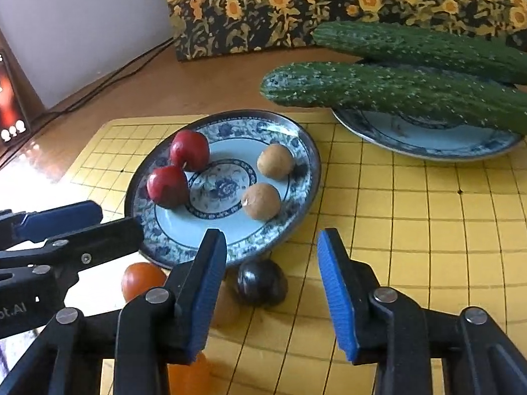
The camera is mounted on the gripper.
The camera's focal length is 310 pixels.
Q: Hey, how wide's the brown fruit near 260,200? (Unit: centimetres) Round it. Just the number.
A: 2
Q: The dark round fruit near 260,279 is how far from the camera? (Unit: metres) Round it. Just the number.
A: 0.14
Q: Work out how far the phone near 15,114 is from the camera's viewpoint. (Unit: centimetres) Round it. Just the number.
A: 39
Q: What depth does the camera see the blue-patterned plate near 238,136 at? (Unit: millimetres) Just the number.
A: 258
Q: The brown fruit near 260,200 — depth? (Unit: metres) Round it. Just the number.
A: 0.18
